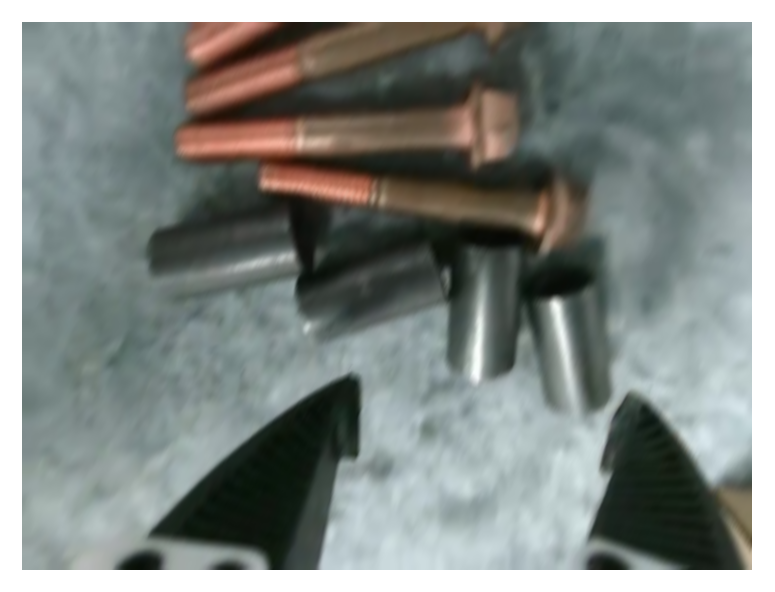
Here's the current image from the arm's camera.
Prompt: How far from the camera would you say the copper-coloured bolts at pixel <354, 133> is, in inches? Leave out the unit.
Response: 4.6

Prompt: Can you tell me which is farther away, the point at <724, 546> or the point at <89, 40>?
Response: point at <89, 40>

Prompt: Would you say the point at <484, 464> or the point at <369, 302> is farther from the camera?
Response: point at <484, 464>

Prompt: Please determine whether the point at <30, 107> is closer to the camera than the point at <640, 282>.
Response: yes

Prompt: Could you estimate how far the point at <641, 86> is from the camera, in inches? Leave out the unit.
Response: 4.7

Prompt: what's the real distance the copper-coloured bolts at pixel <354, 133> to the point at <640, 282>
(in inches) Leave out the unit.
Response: 3.3

